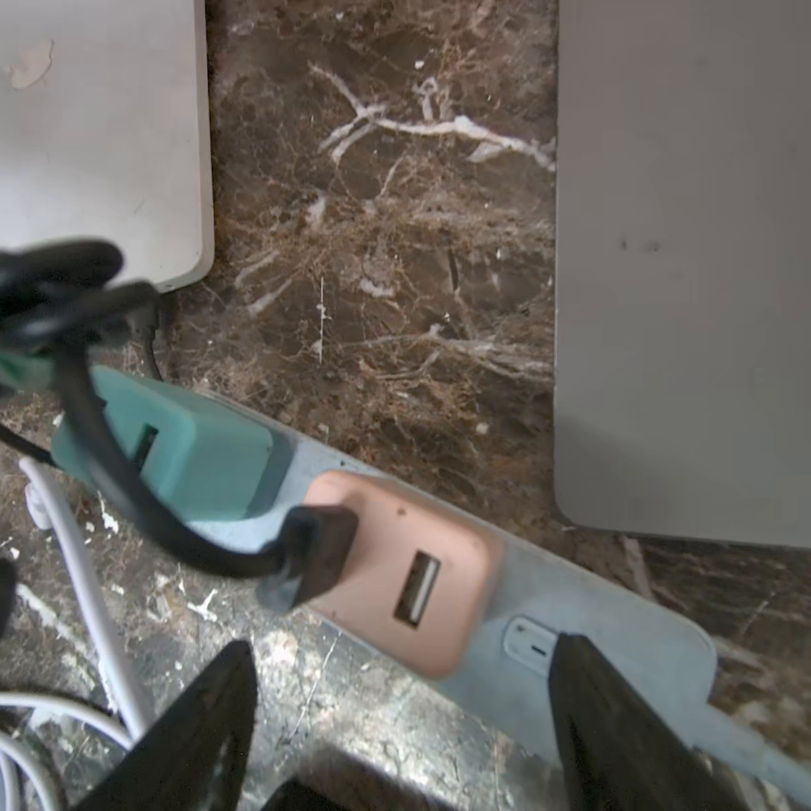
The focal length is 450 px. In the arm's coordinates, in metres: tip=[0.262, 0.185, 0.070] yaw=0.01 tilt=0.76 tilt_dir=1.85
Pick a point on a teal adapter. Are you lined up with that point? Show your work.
Teal adapter: at (186, 456)
Going straight down, the gripper lands at: (408, 661)
Gap right in the image: about -0.050 m
Gap up in the image: about 0.039 m
Image right, in the arm's axes = (cos(yaw), sin(yaw)) = (cos(0.01), sin(0.01)) = (1.000, 0.010)
Image up, in the arm's axes = (-sin(yaw), cos(yaw)) = (-0.010, 1.000)
Move = gap right * image right + gap up * image up = -0.050 * (1.000, 0.010) + 0.039 * (-0.010, 1.000) = (-0.050, 0.038) m
New position = tip + move = (0.262, 0.185) + (-0.050, 0.038) = (0.212, 0.223) m
Distance to move = sqrt((-0.050)^2 + 0.038^2) = 0.063 m
Lined up (within 0.02 m)? 0.063 >= 0.02, so no
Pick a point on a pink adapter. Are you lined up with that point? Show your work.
Pink adapter: at (412, 562)
Going straight down, the gripper lands at: (408, 661)
Gap right in the image: about 0.004 m
Gap up in the image: about 0.019 m
Image right, in the arm's axes = (cos(yaw), sin(yaw)) = (cos(0.01), sin(0.01)) = (1.000, 0.010)
Image up, in the arm's axes = (-sin(yaw), cos(yaw)) = (-0.010, 1.000)
Move = gap right * image right + gap up * image up = 0.004 * (1.000, 0.010) + 0.019 * (-0.010, 1.000) = (0.004, 0.019) m
New position = tip + move = (0.262, 0.185) + (0.004, 0.019) = (0.266, 0.204) m
Distance to move = sqrt(0.004^2 + 0.019^2) = 0.019 m
Lined up (within 0.02 m)? 0.019 < 0.02, so yes
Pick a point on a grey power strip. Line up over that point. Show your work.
Grey power strip: at (567, 604)
Going straight down, the gripper lands at: (408, 661)
Gap right in the image: about 0.034 m
Gap up in the image: about 0.008 m
Image right, in the arm's axes = (cos(yaw), sin(yaw)) = (cos(0.01), sin(0.01)) = (1.000, 0.010)
Image up, in the arm's axes = (-sin(yaw), cos(yaw)) = (-0.010, 1.000)
Move = gap right * image right + gap up * image up = 0.034 * (1.000, 0.010) + 0.008 * (-0.010, 1.000) = (0.034, 0.008) m
New position = tip + move = (0.262, 0.185) + (0.034, 0.008) = (0.296, 0.193) m
Distance to move = sqrt(0.034^2 + 0.008^2) = 0.035 m
Lined up before the move (within 0.02 m)? 0.035 >= 0.02, so no
